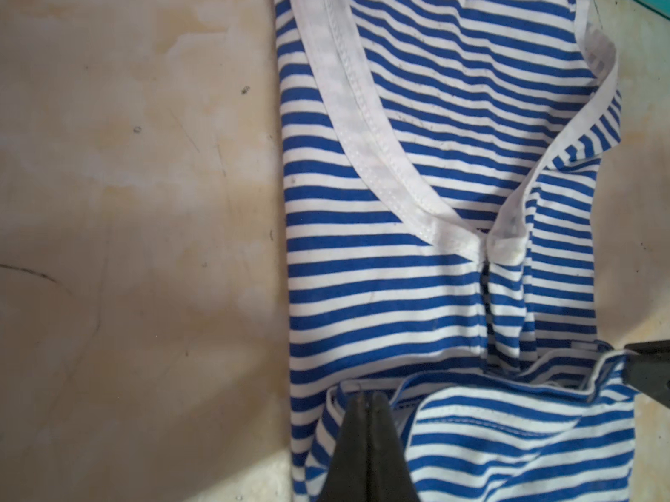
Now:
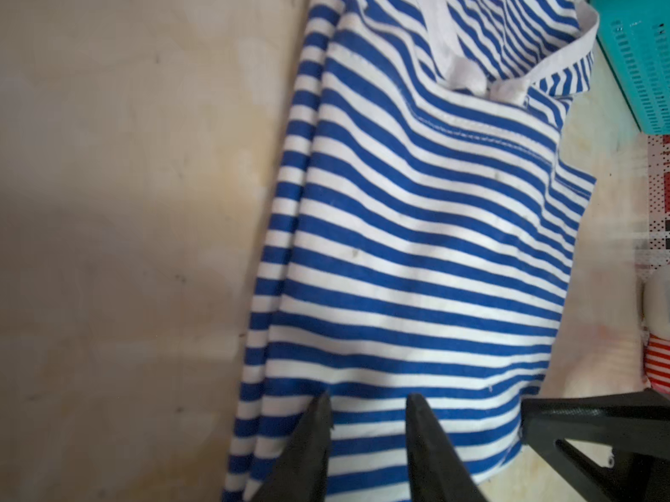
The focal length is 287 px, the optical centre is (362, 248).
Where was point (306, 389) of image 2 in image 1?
moved
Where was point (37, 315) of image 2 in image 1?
out of view
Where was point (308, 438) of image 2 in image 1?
on the gripper
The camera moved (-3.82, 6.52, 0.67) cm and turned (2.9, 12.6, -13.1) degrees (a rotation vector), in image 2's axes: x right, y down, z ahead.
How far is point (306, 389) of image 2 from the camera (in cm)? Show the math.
Same point in image 1: it moved, so can't triangulate
Depth by eye ≈ 8.8 cm
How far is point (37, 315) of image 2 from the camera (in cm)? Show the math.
Same point in image 1: out of view, so can't triangulate
Depth by eye ≈ 6.0 cm
